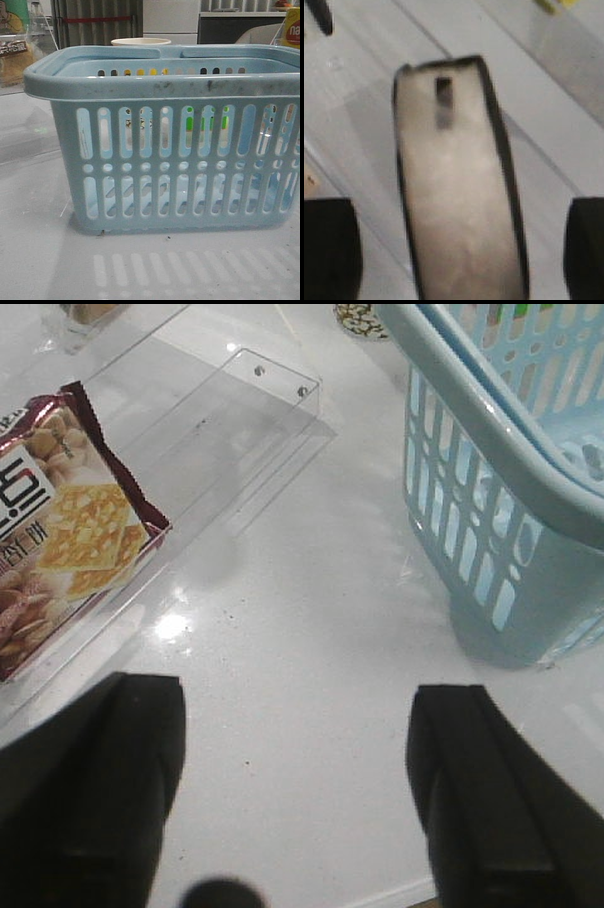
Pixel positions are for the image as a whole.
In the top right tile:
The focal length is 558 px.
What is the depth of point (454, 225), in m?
0.116
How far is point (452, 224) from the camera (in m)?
0.116
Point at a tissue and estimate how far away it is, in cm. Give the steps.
Position in the image: (459, 184)
Edge pixels: (401, 199), (516, 181)
Span in pixels = sqrt((516 - 401)**2 + (199 - 181)**2) = 116 px
Real span ~ 2.5 cm
Depth = focal length * real span / span in pixels = 558 * 2.5 / 116 = 12.0 cm
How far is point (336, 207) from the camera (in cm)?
10.5
